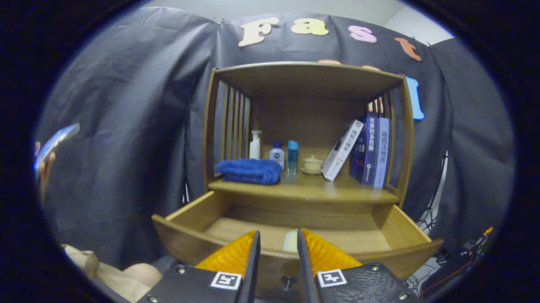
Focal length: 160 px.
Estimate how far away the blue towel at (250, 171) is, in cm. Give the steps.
Real size ≈ 17.9 cm
Endpoints: (219, 170), (280, 172)
Size in the image = √((280 − 219)² + (172 − 170)²) = 61 px
Distance from the camera = focal length × real size ÷ size in the image = 160 × 17.9 ÷ 61 = 47.0 cm
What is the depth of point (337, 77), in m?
0.384
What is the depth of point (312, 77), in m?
0.410
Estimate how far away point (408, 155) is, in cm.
31.9
